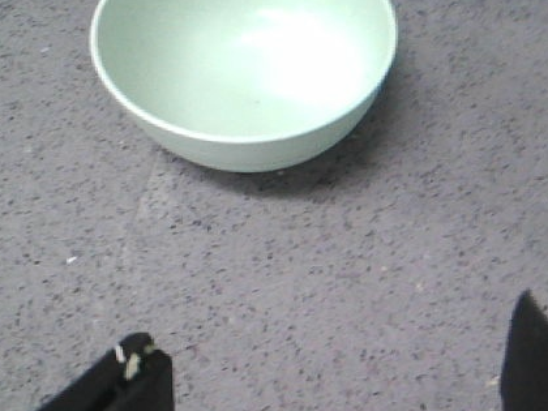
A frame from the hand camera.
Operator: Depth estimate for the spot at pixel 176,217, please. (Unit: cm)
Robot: 29.8
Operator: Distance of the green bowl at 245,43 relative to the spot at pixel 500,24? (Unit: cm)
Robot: 14.5
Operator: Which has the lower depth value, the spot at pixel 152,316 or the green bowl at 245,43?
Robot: spot at pixel 152,316
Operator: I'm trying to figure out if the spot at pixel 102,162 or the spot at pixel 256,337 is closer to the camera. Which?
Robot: spot at pixel 256,337
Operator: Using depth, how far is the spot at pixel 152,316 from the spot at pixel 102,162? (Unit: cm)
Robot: 8.6
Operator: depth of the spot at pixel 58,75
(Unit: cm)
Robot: 34.7
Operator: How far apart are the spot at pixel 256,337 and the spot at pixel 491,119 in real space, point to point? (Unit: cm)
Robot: 16.4
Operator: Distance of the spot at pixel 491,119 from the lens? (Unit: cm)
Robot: 32.2
